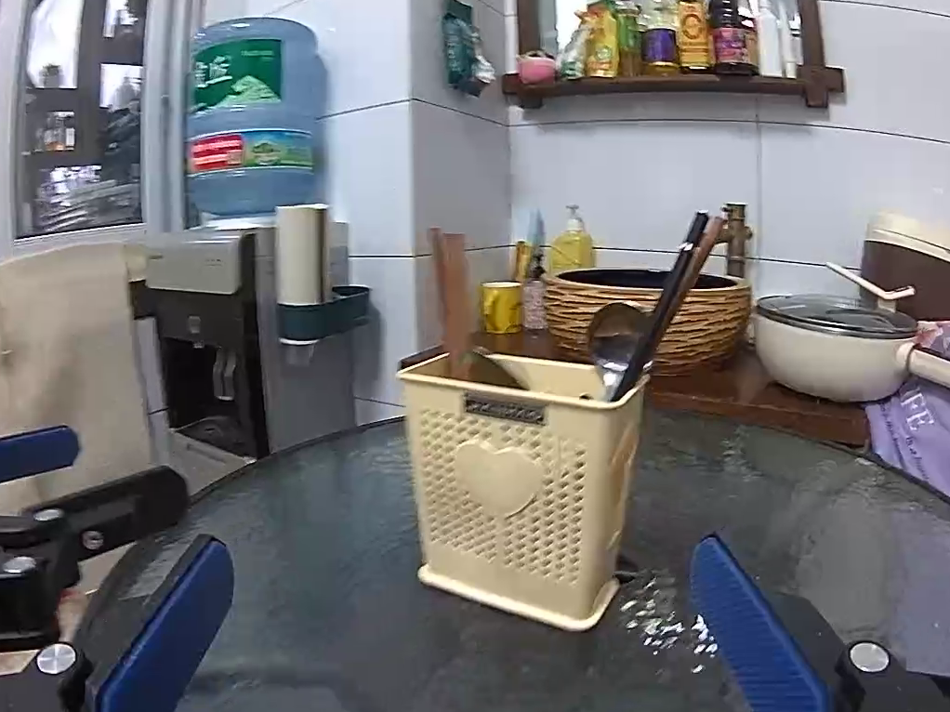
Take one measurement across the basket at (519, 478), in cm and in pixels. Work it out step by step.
Actual size ≈ 17.1 cm
Edges: (492, 606), (525, 358)
Size in pixels = √((525 − 492)² + (606 − 358)²) = 250 px
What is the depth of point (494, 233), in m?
1.300
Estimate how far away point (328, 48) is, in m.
1.036
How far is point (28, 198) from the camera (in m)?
0.859
